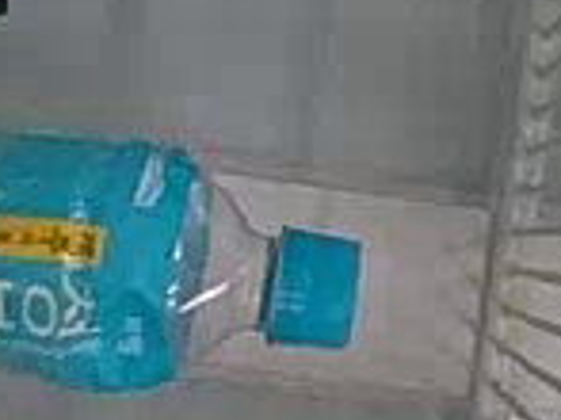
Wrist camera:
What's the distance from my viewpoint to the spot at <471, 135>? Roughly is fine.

38 centimetres

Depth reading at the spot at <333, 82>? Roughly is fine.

38 centimetres

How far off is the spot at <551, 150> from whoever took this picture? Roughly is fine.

37 centimetres

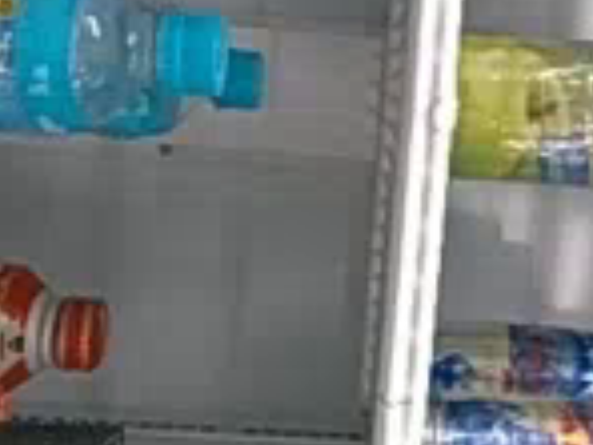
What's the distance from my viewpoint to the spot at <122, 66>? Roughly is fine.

32 centimetres

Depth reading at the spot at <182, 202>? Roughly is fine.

62 centimetres

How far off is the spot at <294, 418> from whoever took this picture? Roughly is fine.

63 centimetres

